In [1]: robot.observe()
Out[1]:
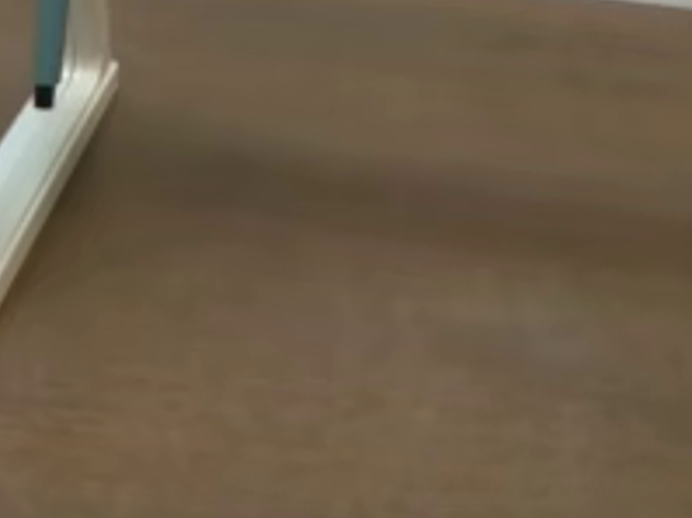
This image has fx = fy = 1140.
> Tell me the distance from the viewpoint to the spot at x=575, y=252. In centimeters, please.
43.0
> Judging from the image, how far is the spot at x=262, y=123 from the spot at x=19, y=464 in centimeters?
19.8
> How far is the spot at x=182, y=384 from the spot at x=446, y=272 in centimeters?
10.6
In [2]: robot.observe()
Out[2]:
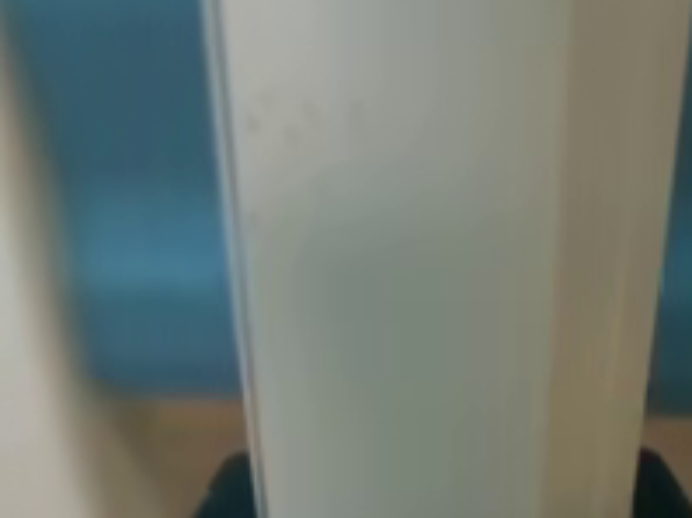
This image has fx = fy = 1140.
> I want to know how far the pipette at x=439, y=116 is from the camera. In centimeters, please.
5.6
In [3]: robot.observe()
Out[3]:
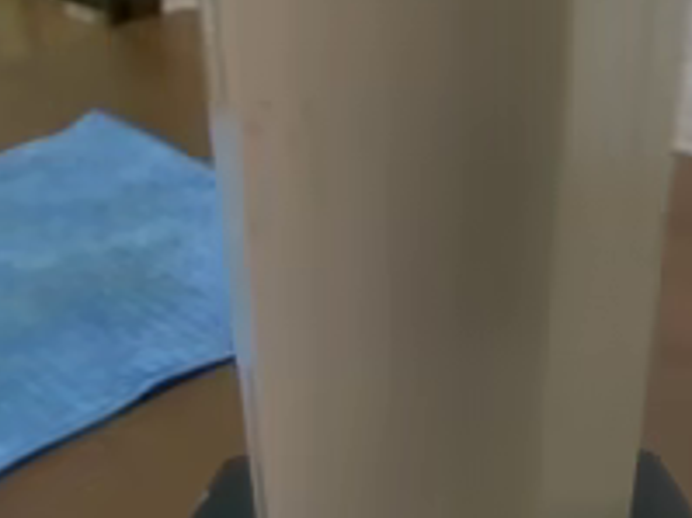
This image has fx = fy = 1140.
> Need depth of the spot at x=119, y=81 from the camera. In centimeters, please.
82.1
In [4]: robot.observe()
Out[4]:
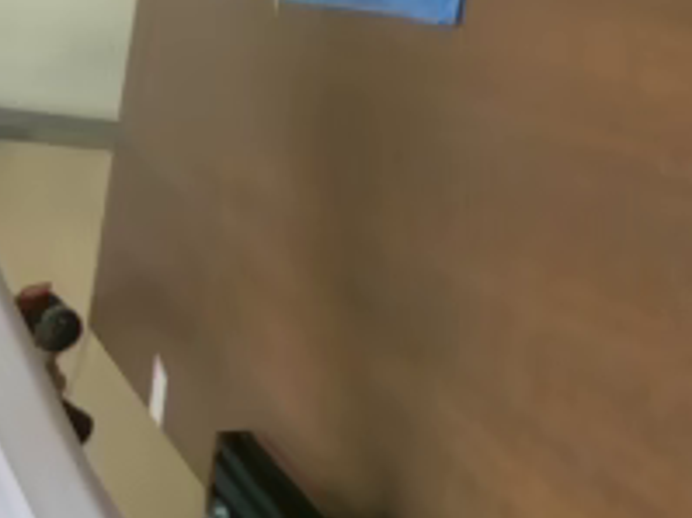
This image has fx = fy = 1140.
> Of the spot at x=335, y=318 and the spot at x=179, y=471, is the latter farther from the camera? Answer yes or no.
yes
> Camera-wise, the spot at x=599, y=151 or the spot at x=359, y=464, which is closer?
spot at x=599, y=151
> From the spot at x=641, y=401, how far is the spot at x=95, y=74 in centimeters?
158.0
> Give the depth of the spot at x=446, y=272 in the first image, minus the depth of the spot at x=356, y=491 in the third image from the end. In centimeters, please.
34.2
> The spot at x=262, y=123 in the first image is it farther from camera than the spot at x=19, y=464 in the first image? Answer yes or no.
yes
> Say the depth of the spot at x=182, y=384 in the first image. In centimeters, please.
35.6
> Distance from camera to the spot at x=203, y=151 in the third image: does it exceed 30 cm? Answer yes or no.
yes
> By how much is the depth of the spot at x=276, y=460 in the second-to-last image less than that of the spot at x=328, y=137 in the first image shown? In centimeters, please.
40.2
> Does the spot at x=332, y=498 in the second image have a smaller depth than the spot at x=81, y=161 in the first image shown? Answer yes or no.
yes
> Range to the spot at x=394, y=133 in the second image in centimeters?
5.7
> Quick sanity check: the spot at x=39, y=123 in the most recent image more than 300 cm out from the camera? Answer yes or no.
no
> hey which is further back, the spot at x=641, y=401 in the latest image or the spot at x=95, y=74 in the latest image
spot at x=95, y=74 in the latest image
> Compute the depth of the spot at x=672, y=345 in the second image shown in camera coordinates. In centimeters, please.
12.1
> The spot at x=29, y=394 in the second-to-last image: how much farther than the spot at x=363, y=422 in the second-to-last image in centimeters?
40.6
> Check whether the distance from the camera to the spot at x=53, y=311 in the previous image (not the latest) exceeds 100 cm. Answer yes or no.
no
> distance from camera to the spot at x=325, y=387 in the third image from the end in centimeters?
6.6
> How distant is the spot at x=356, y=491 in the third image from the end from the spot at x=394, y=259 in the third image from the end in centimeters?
1.6
